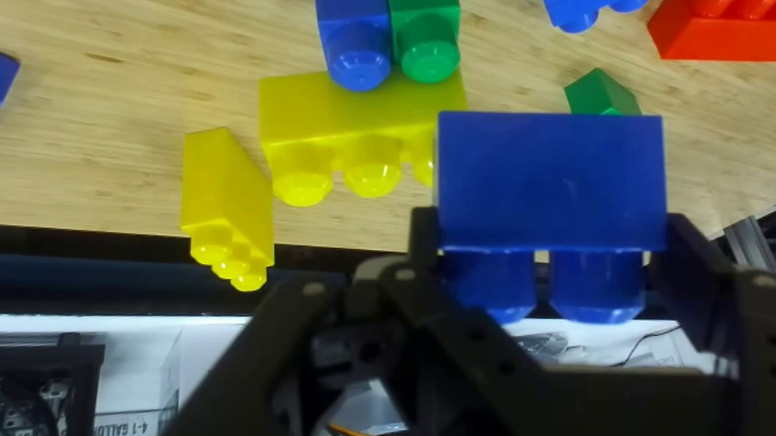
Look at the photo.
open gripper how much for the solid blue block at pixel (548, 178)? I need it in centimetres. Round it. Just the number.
4
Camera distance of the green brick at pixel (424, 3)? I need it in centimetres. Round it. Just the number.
25
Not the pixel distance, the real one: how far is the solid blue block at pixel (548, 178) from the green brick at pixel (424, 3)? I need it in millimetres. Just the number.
126
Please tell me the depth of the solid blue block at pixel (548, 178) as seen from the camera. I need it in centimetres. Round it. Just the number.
15
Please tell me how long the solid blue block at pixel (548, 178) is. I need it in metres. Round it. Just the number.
0.06
